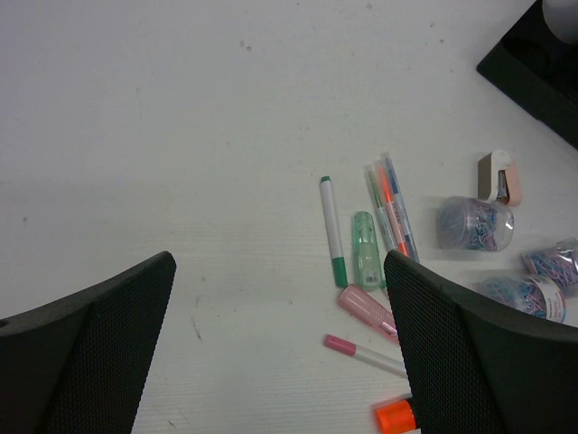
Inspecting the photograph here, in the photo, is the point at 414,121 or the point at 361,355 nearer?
the point at 361,355

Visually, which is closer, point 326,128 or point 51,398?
point 51,398

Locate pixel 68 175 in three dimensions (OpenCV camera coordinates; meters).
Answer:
(-0.242, -0.047, 0.371)

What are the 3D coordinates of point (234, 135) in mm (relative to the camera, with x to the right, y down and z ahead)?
(-69, -97, 404)

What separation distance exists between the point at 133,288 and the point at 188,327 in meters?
0.250

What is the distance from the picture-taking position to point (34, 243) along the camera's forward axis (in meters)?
0.351

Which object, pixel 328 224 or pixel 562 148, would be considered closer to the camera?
pixel 328 224

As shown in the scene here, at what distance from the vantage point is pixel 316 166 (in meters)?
0.404

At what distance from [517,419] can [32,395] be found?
0.316 feet

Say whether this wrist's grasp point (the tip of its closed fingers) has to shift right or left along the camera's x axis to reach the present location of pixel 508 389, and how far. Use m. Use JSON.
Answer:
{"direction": "right", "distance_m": 0.046}

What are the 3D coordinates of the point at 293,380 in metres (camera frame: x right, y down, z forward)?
(-0.002, 0.157, 0.344)

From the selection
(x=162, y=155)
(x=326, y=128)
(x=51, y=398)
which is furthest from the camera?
(x=326, y=128)

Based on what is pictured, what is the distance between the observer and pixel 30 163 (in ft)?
1.216

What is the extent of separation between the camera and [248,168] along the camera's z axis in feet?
1.296

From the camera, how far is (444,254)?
1.296 ft

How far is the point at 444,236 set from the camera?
38.3 cm

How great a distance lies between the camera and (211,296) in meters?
0.356

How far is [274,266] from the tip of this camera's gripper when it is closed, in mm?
224

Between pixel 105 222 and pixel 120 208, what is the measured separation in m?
0.021

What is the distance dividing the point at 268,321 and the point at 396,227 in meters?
0.172

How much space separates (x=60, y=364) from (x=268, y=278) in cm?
28.8

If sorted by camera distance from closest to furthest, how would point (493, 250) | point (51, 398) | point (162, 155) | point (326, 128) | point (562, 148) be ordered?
point (51, 398), point (493, 250), point (162, 155), point (326, 128), point (562, 148)

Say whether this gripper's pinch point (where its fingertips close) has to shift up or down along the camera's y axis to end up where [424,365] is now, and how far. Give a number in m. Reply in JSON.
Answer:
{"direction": "down", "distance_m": 0.019}

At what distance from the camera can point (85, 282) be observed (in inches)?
13.64

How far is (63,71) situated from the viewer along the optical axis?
1.318 ft

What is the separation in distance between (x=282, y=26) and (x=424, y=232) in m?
0.313

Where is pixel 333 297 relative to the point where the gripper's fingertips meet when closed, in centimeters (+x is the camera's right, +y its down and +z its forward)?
(4.9, 5.6, 22.1)
